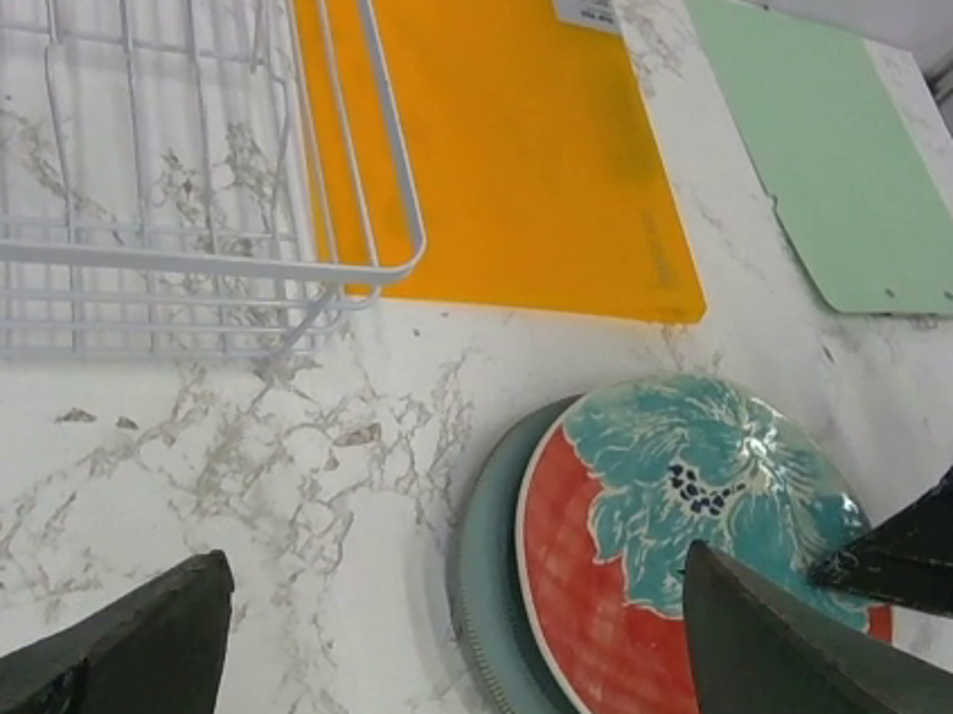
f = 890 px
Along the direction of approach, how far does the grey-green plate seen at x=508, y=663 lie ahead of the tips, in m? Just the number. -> 0.101
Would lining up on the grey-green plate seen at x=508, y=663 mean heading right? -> yes
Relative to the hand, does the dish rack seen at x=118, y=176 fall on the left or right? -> left
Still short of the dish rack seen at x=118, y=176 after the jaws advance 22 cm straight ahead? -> yes
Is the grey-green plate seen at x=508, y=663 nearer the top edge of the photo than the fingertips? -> no
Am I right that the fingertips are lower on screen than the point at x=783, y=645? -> no
